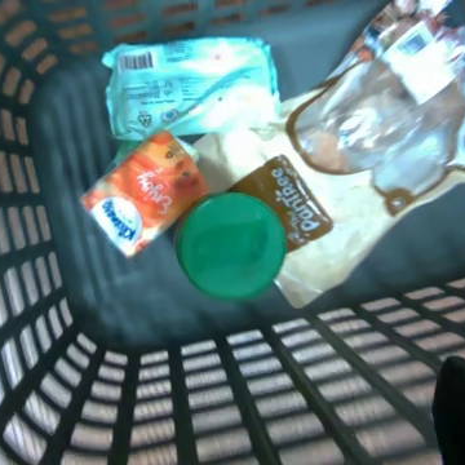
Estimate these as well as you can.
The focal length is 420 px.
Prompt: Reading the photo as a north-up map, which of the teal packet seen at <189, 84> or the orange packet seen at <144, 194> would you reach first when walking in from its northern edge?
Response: the teal packet

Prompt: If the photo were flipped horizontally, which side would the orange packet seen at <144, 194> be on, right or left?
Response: right

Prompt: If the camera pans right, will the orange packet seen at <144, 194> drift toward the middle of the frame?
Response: no

